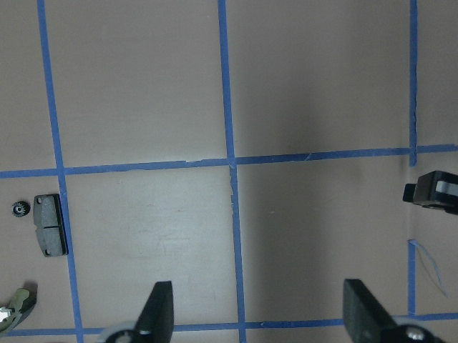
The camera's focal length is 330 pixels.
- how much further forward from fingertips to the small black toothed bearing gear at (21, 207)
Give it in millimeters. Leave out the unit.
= 299
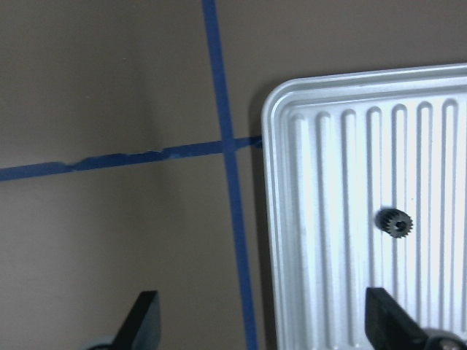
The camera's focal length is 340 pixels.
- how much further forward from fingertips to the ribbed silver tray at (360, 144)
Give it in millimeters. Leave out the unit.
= 119
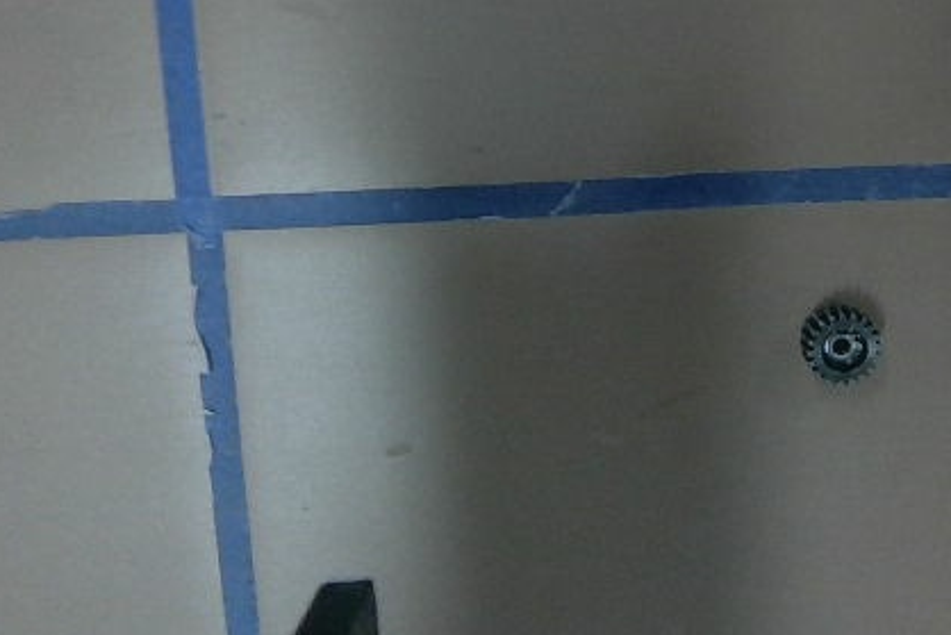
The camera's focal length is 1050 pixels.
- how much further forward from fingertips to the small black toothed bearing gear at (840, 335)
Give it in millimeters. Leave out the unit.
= 148
